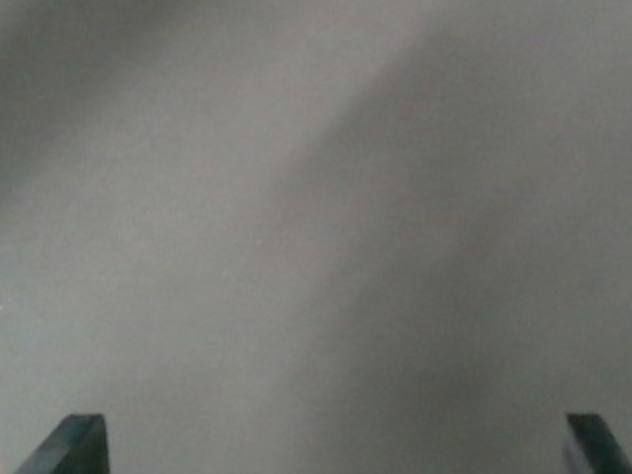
<question>So how far away from us is pixel (377, 365) in this picture in centimeters?</question>
<answer>67.4</answer>
<question>Pixel (25, 43): less than 50 cm from camera? Return a boolean.</question>
<answer>False</answer>
<question>Length of the straight line joining pixel (25, 43) and pixel (481, 23) in centimeters?</question>
<answer>37.0</answer>
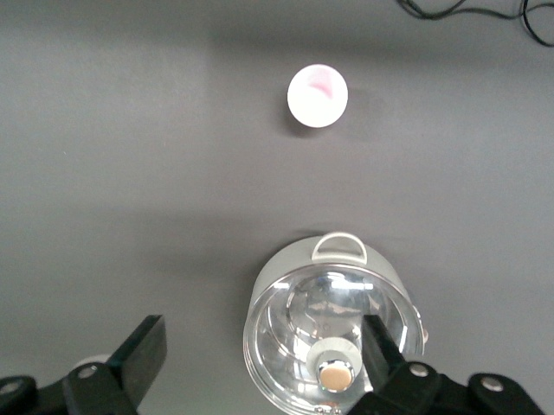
<question>So how far away from us is pixel (104, 267) in this picture in centimeters?</question>
<answer>58.9</answer>
<question>Pixel (324, 99): less than 90 cm from camera? Return a boolean.</question>
<answer>True</answer>
<question>Length of the straight line joining pixel (231, 238) and pixel (37, 115) in centimeters?</question>
<answer>37.2</answer>
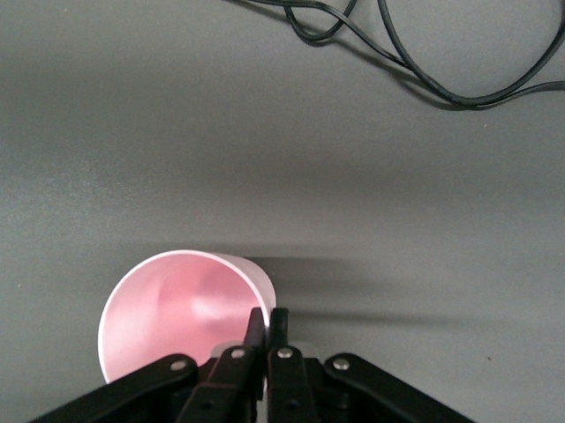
<question>So how far away from us is pixel (317, 70) in this picture in centimeters?</question>
<answer>23.0</answer>
<question>Pixel (155, 135): less than 10 cm from camera? Return a boolean.</question>
<answer>False</answer>
<question>Length of the straight line joining pixel (397, 104) and pixel (402, 27) in centimeters?</question>
<answer>5.2</answer>
